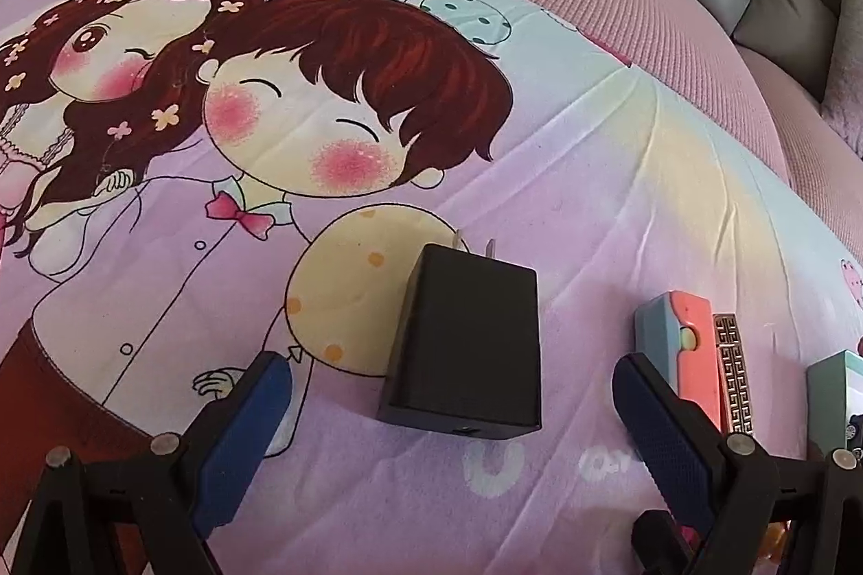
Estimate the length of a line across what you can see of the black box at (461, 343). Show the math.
Actual size ≈ 4.1 cm
Edge pixels: (397, 330), (540, 359)
Size in pixels = sqrt((540 - 397)^2 + (359 - 330)^2) = 146 px
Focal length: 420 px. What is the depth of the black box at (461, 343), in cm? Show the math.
Depth = focal length * actual size / size in pixels = 420 * 4.1 / 146 = 11.8 cm
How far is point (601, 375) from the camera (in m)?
0.147
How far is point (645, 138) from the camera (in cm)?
22.9
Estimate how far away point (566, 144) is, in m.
0.200
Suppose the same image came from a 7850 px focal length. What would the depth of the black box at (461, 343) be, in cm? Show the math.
Depth = focal length * actual size / size in pixels = 7850 * 4.1 / 146 = 220.4 cm
